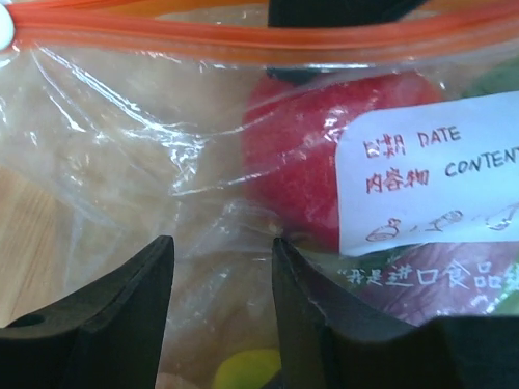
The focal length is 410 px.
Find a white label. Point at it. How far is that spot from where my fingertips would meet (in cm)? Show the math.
Where the fingertips would meet: at (221, 247), depth: about 14.9 cm
White label: at (460, 171), depth: about 11.8 cm
Ahead = object depth - fingertip depth = 11.8 - 14.9 = -3.1 cm
Right of the fingertips: about 7.2 cm
Down from the fingertips: about -2.6 cm
Straight-line distance = sqrt(ahead^2 + right^2 + down^2) = sqrt((-3.1)^2 + 7.2^2 + (-2.6)^2) = 8.3 cm
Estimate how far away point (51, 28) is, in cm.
11.9
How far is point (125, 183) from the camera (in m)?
0.170
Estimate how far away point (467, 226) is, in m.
0.124
